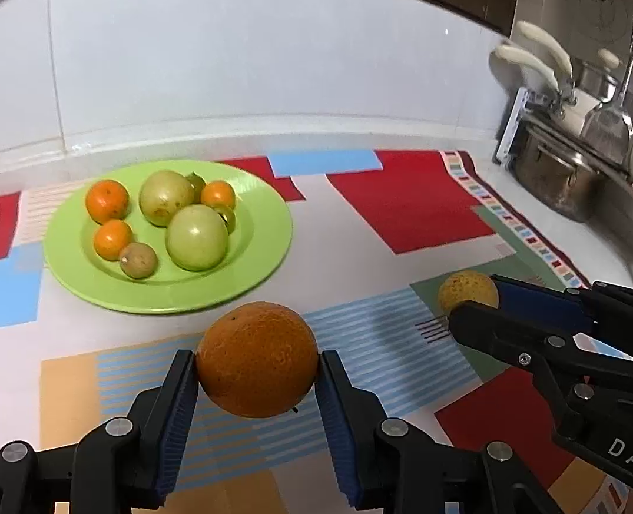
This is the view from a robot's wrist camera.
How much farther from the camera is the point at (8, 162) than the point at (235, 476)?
Approx. 11.7 cm.
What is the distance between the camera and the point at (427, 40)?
Approx. 43.4 cm.
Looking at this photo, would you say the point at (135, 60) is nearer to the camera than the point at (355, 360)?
Nope.
